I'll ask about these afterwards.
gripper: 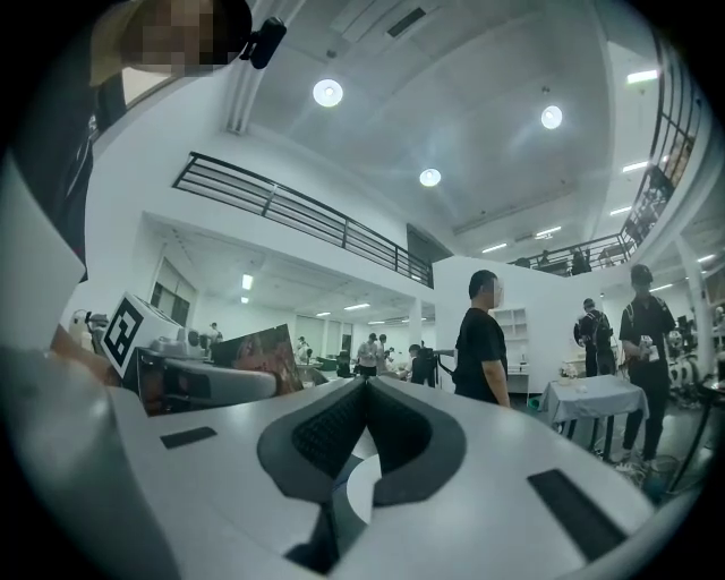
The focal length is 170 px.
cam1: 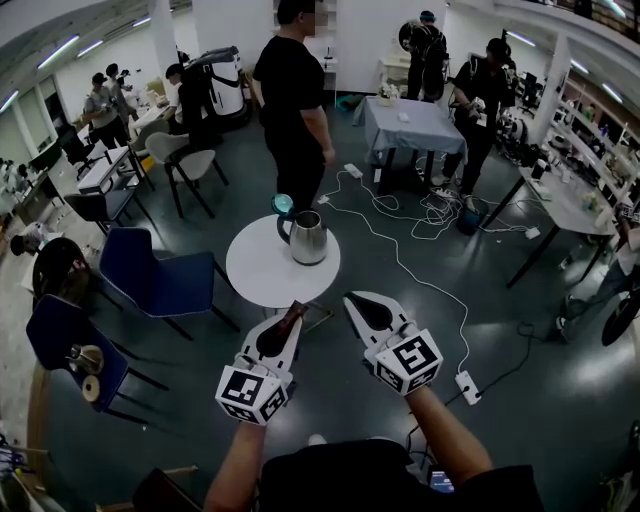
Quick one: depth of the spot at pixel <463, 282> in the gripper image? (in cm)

453 centimetres.

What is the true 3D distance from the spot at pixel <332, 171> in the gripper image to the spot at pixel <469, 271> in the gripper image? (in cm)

480 centimetres.

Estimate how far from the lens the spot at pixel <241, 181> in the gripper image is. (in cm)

258 centimetres.

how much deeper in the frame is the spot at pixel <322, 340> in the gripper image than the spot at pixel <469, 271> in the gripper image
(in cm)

333 centimetres.

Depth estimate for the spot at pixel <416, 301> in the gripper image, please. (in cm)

463 centimetres.

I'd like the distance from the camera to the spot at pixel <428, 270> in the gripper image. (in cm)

592 centimetres.

